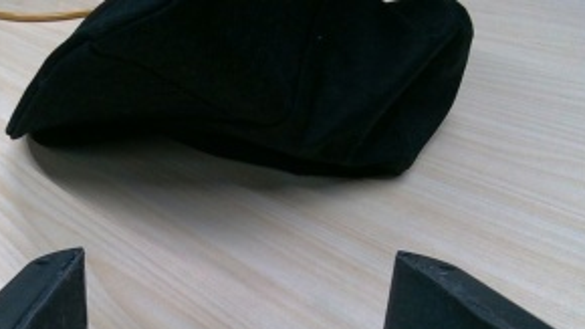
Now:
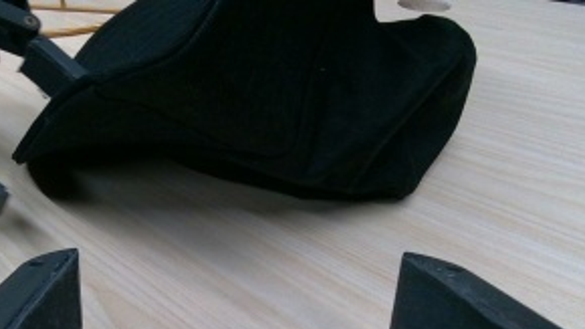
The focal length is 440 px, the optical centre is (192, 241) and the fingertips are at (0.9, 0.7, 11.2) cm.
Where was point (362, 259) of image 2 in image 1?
[359, 232]
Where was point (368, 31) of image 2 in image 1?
[367, 4]
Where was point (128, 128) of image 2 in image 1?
[122, 96]
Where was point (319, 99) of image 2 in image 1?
[316, 73]
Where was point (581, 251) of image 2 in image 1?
[577, 224]
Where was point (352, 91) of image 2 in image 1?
[349, 62]
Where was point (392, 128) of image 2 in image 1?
[389, 102]
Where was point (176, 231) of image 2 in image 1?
[171, 205]
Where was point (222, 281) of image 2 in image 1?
[219, 254]
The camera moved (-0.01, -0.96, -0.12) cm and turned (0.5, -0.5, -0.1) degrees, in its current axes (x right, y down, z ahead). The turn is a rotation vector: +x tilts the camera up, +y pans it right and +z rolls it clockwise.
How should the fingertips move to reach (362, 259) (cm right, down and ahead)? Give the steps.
In image 1: (359, 232)
Lens distortion: small
Without the rotation = (359, 232) rotated by (-0.5, 0.5, 0.1) degrees = (363, 236)
Shift in y = 236 - 259 = -23 px
Pixels from centre = 236 - 241 = -5 px
Depth = (focal length * move down - pixels from centre * move ahead) / shift = (440 * (-0.96) - (-5) * (-0.12)) / (-23) = (-422.4 - 0.6) / (-23) = -423 / (-23) = 18.4 cm
Right of the camera = (x - centre x) * depth / focal length = (362 - 192) * 18.4 / 440 = 7.1 cm
Down from the camera = (y - centre y) * depth / focal length = (259 - 241) * 18.4 / 440 = 0.8 cm
From the fingertips = (right, down, depth) - fingertips = (7.1, 0.8, 18.4) - (0.9, 0.7, 11.2) = (6.2, 0.1, 7.2) cm
Would closing now pinch that exact spot? no
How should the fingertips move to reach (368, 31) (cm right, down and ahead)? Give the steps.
In image 1: (367, 4)
Lens distortion: small
Without the rotation = (367, 4) rotated by (-0.5, 0.5, 0.1) degrees = (371, 8)
Shift in y = 8 - 31 = -23 px
Pixels from centre = 8 - 241 = -233 px
Depth = (focal length * move down - pixels from centre * move ahead) / shift = (440 * (-0.96) - (-233) * (-0.12)) / (-23) = (-422.4 - 27.96) / (-23) = -450.36 / (-23) = 19.6 cm
Right of the camera: about 7.9 cm
Down from the camera: about -9.5 cm
From the fingertips = (right, down, depth) - fingertips = (7.9, -9.5, 19.6) - (0.9, 0.7, 11.2) = (7.0, -10.2, 8.4) cm
Would closing now pinch that exact spot? no
